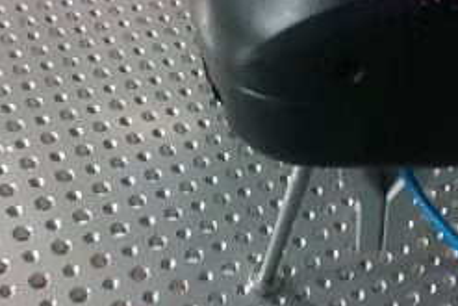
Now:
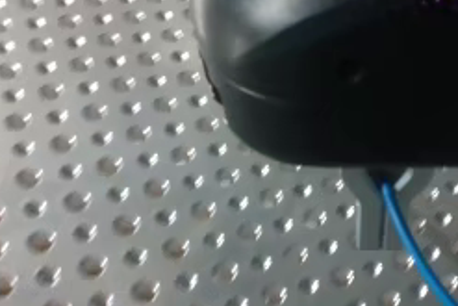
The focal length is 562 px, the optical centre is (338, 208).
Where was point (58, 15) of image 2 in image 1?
[31, 202]
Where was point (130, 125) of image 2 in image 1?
[112, 301]
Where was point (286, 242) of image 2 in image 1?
out of view
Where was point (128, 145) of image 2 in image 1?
out of view
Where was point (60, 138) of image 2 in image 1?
out of view
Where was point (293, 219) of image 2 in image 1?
out of view
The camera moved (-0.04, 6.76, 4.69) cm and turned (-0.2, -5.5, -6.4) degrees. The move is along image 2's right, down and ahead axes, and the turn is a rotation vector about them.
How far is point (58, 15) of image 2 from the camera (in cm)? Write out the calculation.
In image 1: (31, 202)
Lens distortion: small
With the camera's turn undone = (31, 202) rotated by (0.2, 5.5, 6.4) degrees = (100, 171)
Shift in y = 171 - 15 = 156 px
Pixels from centre = 171 - 208 = -37 px
Depth = (focal length * move down - pixels from centre * move ahead) / shift = (562 * 6.76 - (-37) * 4.69) / 156 = (3799.12 - (-173.53)) / 156 = 3972.65 / 156 = 25.5 cm
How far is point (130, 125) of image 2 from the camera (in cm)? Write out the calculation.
In image 1: (112, 301)
Lens distortion: small
With the camera's turn undone = (112, 301) rotated by (0.2, 5.5, 6.4) degrees = (164, 274)
Shift in y = 274 - 125 = 149 px
Pixels from centre = 274 - 208 = 66 px
Depth = (focal length * move down - pixels from centre * move ahead) / shift = (562 * 6.76 - 66 * 4.69) / 149 = (3799.12 - 309.54) / 149 = 3489.58 / 149 = 23.4 cm
